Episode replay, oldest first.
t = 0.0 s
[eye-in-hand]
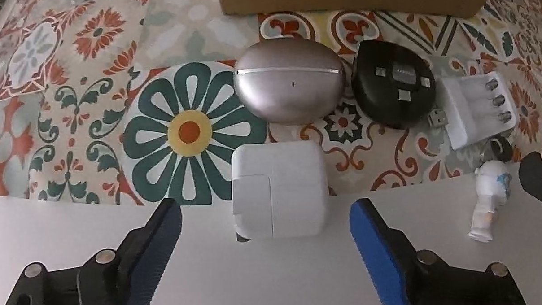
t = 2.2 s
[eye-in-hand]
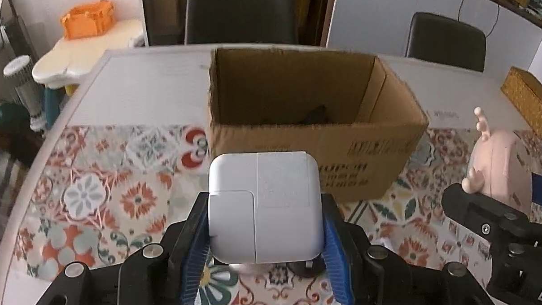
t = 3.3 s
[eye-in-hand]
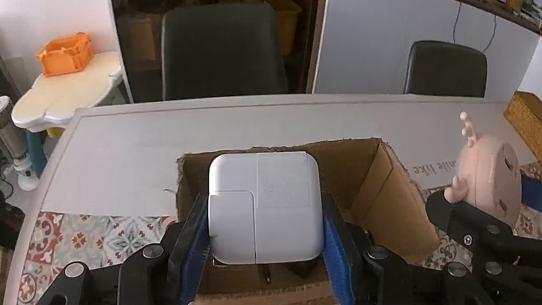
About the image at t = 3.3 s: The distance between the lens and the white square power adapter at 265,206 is 98 millimetres.
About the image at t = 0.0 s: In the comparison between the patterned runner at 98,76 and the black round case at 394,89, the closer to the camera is the black round case.
